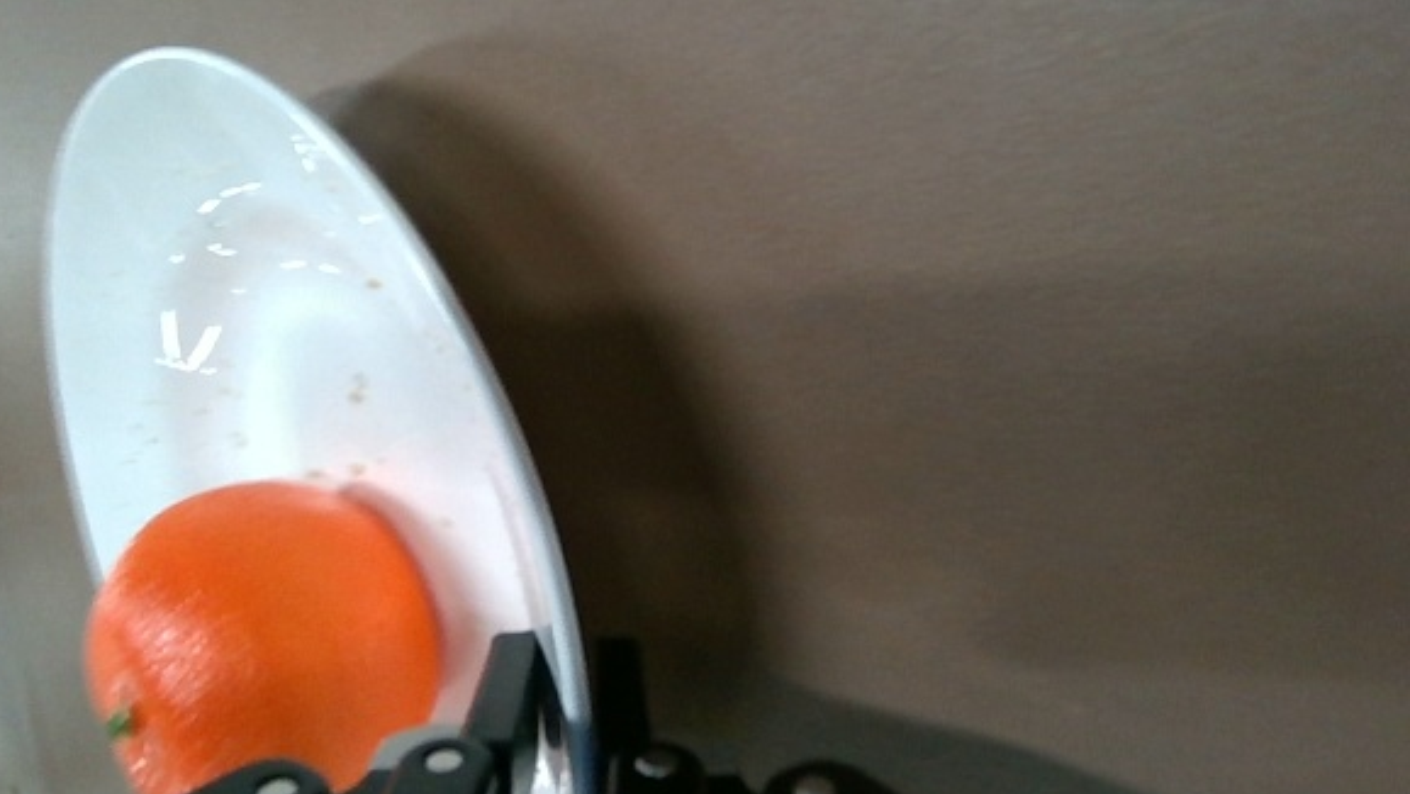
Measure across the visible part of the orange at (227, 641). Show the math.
Actual span ≈ 6.9 cm
Opposite edges: (85, 653), (437, 625)
Apparent span = sqrt((437 - 85)^2 + (653 - 625)^2) = 353 px
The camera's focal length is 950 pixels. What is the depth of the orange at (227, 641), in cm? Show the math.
Distance = focal length * actual span / apparent span = 950 * 6.9 / 353 = 18.6 cm
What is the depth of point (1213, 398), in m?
0.100
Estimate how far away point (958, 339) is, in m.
0.119
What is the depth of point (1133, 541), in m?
0.109
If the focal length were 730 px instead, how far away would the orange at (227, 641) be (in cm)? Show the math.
Distance = focal length * actual span / apparent span = 730 * 6.9 / 353 = 14.3 cm
